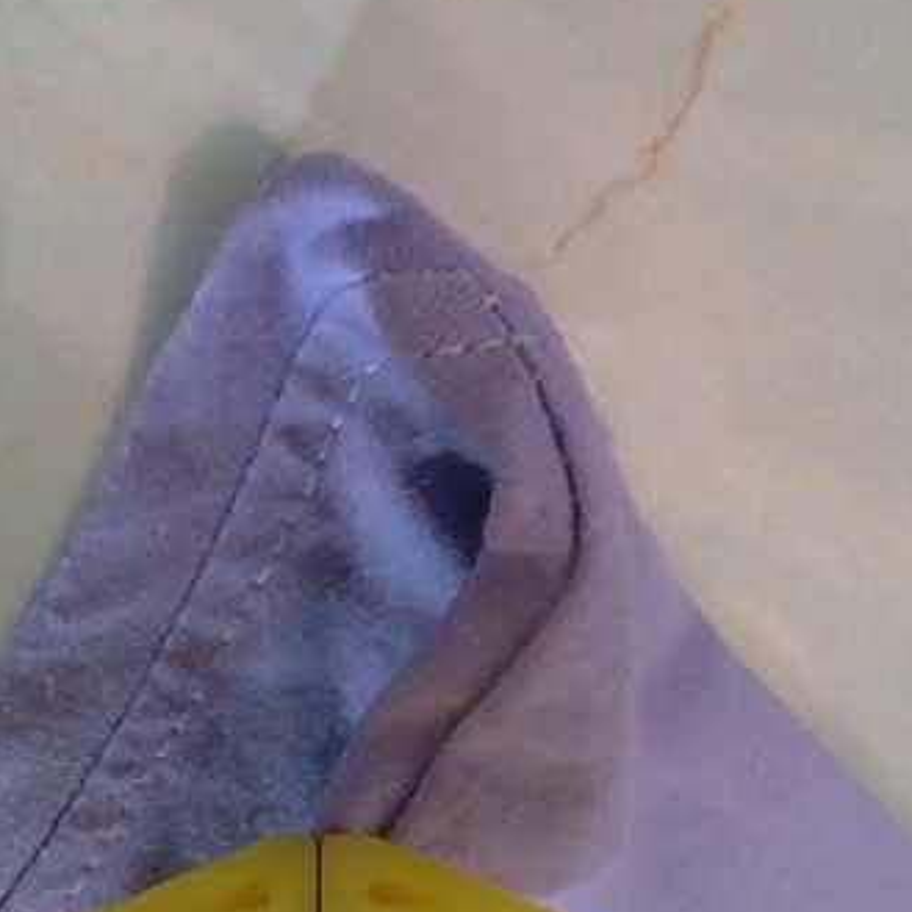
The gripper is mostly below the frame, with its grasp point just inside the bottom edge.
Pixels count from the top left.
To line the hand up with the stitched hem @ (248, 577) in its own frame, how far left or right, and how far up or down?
It's 7 mm left and 23 mm up.
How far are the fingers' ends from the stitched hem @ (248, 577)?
Looks like 28 mm.
